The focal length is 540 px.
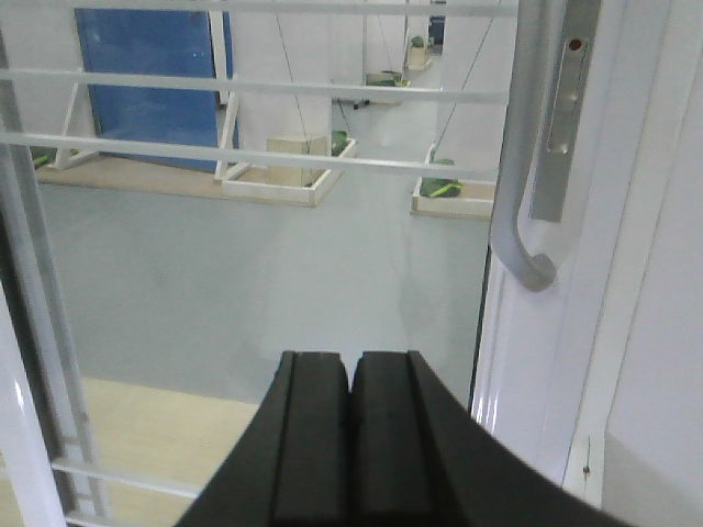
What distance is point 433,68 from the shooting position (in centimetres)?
46.9

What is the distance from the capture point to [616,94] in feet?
1.453

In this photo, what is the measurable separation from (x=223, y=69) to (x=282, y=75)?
5.8 centimetres

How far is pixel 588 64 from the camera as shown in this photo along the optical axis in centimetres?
43.5

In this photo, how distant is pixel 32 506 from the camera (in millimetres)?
863

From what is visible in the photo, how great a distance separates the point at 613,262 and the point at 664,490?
0.882 ft

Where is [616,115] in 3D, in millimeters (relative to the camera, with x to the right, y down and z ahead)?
(217, -106, 448)

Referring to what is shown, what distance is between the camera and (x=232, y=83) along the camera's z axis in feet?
1.676

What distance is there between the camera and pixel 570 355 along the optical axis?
53.8 cm

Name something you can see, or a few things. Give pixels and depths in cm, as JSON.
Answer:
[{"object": "door", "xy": [627, 219], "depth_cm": 48.5}]

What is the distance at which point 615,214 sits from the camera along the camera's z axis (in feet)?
1.586

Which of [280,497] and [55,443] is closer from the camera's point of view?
[280,497]

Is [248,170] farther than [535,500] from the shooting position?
Yes

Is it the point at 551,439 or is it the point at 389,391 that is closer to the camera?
the point at 389,391

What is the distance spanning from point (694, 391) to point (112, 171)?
0.638m

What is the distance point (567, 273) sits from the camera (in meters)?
0.504

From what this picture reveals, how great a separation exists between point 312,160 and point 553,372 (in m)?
0.318

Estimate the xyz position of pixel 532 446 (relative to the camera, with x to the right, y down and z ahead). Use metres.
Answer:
(0.193, 0.213, 0.583)
